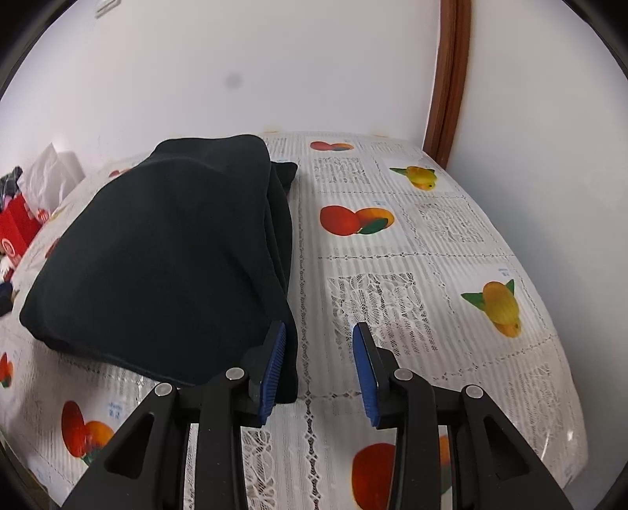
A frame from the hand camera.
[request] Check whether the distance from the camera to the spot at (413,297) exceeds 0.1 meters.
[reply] yes
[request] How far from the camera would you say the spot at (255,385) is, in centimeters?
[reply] 7.1 centimeters
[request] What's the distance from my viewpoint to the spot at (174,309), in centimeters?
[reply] 13.6 centimeters
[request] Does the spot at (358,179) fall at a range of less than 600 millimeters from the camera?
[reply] yes
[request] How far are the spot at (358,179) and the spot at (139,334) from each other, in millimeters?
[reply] 332 millimeters
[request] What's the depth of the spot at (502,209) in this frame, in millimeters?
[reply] 362 millimeters
